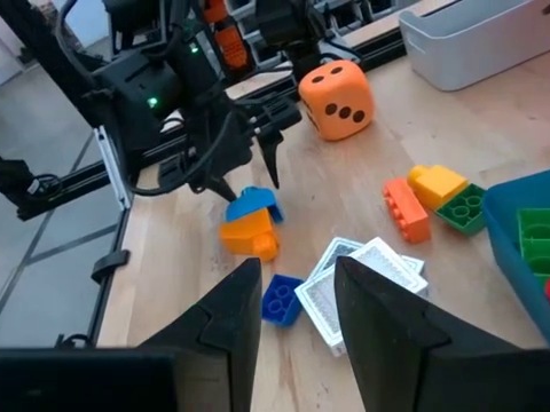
- Which direction, left or right from the camera's perspective, does the blue brick @ (280, 302) travel if someone pushes it directly toward the yellow brick @ (438, 183)?
= right
- Setting something down next to the yellow brick @ (438, 183) but not between the blue brick @ (280, 302) and the yellow brick @ (438, 183), which side of the yellow brick @ (438, 183) should it go, right or left?
= right
- With a dark bar growing down from the image's top, would the blue brick @ (280, 302) stay uncovered longer than the yellow brick @ (438, 183)?
= yes
